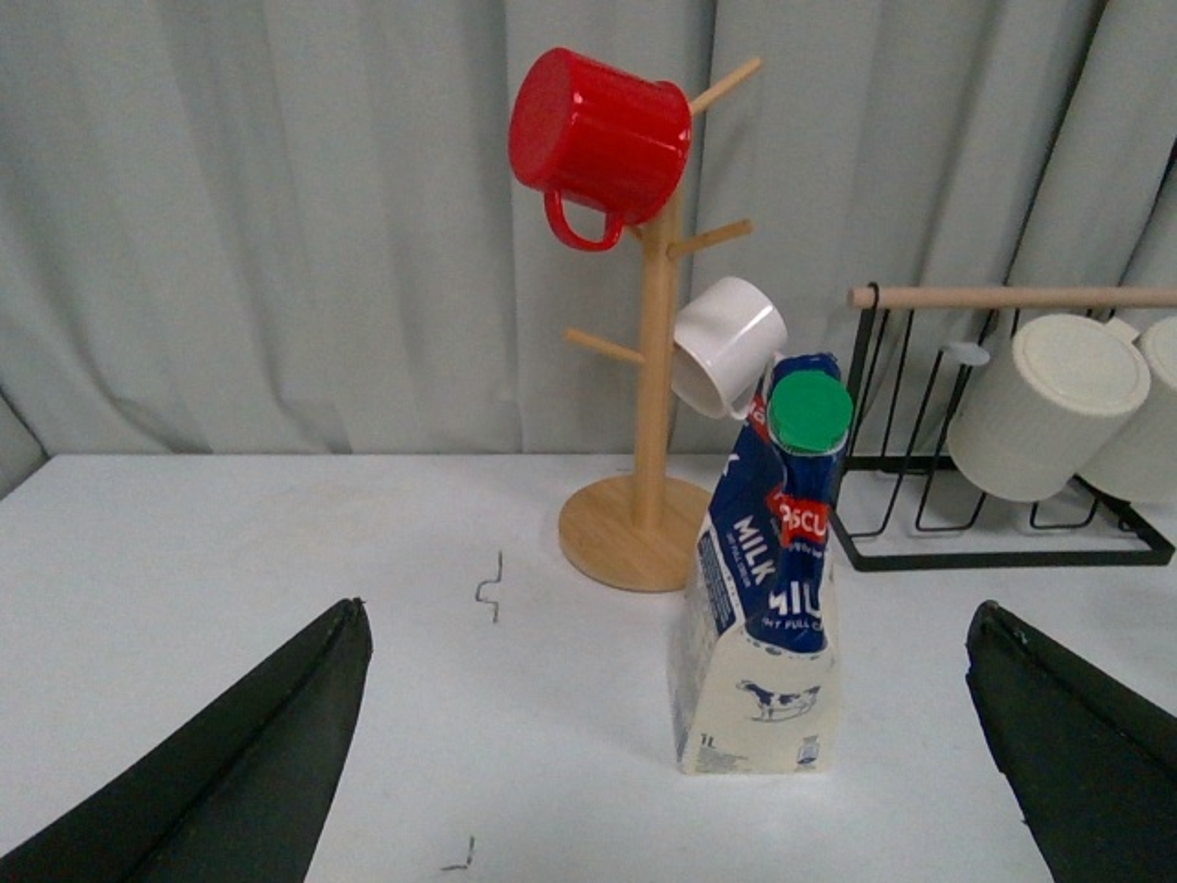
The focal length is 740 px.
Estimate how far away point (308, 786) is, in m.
0.08
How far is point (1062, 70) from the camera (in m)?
0.45
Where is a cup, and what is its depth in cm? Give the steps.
Location: (598, 138)
Edges: (564, 242), (620, 71)
Span in pixels = √((620 - 564)² + (242 - 71)²) = 180 px
Physical span ≈ 8.4 cm
Distance from the camera = focal length × physical span / span in pixels = 740 × 8.4 / 180 = 34.5 cm
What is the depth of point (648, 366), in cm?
44.8
